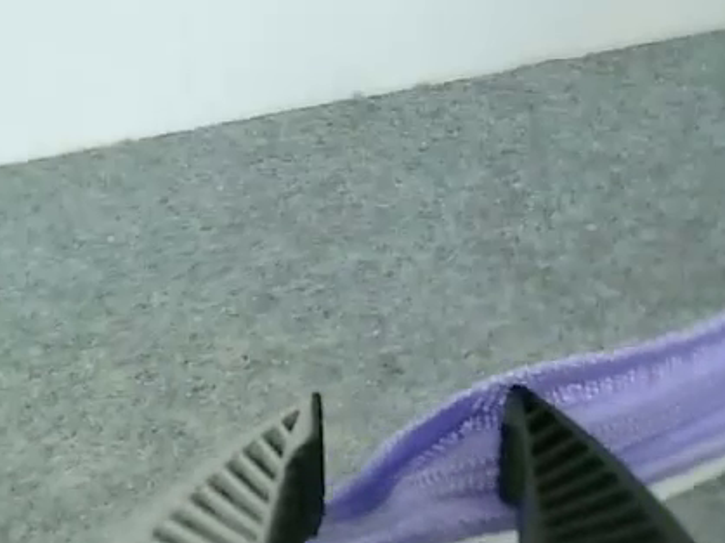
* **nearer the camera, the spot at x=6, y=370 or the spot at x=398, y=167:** spot at x=6, y=370
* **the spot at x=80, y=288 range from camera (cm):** 43.4
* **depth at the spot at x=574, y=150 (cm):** 50.5
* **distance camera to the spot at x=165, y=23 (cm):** 50.2
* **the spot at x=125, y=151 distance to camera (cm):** 52.3
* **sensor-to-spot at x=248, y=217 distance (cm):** 47.0
